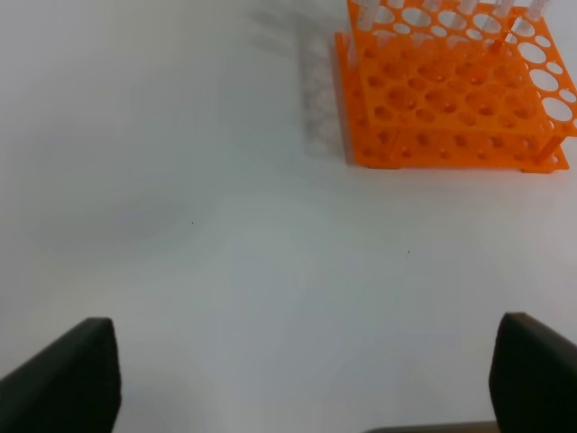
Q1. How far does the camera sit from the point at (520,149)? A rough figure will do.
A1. 20 in from the camera.

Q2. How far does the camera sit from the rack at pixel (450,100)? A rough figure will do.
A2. 19 in from the camera.

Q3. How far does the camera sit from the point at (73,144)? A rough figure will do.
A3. 18 in from the camera.

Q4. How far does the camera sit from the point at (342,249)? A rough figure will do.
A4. 17 in from the camera.

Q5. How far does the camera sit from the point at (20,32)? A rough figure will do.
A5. 20 in from the camera.

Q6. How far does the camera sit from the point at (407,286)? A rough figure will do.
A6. 17 in from the camera.

